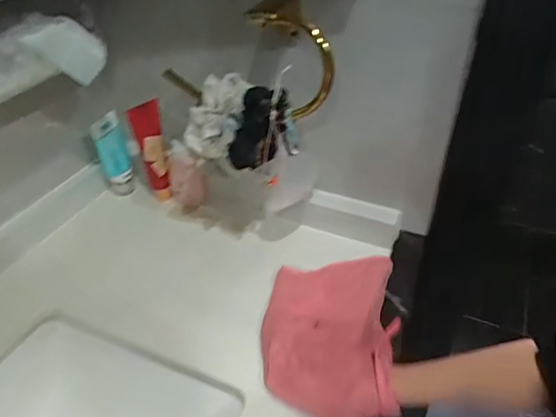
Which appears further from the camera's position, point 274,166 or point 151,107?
point 151,107

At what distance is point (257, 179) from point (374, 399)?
28.0 cm

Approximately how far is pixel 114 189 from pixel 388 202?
0.453 metres

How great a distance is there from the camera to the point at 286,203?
22.73 inches

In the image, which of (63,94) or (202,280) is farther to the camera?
(63,94)

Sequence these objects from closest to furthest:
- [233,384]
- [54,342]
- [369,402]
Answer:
[369,402]
[233,384]
[54,342]

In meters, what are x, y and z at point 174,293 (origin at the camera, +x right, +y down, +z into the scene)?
(-0.137, 0.112, 0.582)

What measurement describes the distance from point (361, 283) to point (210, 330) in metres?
0.205

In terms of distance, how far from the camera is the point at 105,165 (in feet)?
2.303

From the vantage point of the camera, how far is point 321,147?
0.577 meters

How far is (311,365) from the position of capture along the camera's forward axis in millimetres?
474

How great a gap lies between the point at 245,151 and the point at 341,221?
0.199 meters

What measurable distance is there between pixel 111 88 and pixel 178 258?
31.3 cm

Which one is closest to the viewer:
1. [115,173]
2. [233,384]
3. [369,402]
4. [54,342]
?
[369,402]

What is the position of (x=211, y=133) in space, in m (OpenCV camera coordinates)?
(-0.077, -0.088, 0.515)

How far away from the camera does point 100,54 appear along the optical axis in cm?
55.6

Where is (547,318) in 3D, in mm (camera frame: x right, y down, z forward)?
(1067, 434, 1743)

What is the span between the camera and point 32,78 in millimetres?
498

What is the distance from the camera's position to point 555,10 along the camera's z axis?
380mm

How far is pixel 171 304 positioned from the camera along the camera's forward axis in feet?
1.881

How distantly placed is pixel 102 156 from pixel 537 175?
3.805ft

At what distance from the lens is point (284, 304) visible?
20.21 inches

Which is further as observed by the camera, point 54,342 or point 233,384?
point 54,342
